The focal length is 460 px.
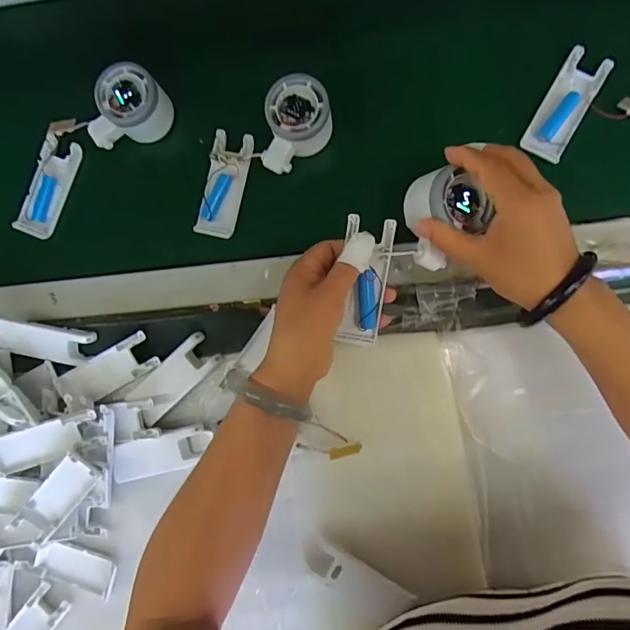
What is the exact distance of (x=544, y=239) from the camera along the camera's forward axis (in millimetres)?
303

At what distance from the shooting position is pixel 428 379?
17.53 inches

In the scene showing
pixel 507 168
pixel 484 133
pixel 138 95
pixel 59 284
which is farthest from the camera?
pixel 484 133

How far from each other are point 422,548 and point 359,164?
433 mm

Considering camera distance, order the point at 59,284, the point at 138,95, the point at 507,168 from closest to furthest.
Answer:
the point at 507,168 → the point at 138,95 → the point at 59,284

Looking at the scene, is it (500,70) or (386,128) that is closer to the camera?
(500,70)

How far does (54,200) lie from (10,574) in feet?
1.290

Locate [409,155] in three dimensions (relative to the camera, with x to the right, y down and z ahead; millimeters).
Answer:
(116, -196, 563)

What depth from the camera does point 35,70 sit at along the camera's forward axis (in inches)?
18.99

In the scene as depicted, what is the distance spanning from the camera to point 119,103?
43.6 centimetres

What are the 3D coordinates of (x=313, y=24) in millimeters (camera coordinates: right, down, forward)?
(-2, -330, 520)

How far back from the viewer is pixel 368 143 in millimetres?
563

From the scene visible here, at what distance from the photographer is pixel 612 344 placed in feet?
1.032

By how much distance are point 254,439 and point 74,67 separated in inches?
17.75

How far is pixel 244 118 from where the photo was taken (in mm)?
547

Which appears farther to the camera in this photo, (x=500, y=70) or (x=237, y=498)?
(x=500, y=70)

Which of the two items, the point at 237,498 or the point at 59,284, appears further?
the point at 59,284

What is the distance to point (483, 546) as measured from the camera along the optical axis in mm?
430

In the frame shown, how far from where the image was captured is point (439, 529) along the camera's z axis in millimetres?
442

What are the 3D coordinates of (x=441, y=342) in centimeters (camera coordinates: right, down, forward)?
(12.0, 2.6, 43.5)

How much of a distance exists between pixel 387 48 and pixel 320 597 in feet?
1.935

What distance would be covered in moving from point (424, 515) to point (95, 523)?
33.5 cm

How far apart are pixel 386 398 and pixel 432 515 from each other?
0.120 m
